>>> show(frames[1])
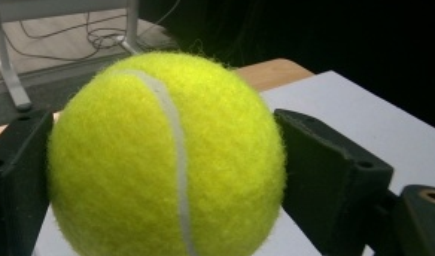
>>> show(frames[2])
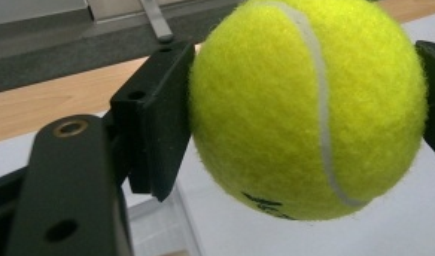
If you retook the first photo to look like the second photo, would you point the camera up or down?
down
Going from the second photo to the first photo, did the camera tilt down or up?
up
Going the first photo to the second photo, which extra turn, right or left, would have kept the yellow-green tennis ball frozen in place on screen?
right
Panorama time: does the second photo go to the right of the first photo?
no
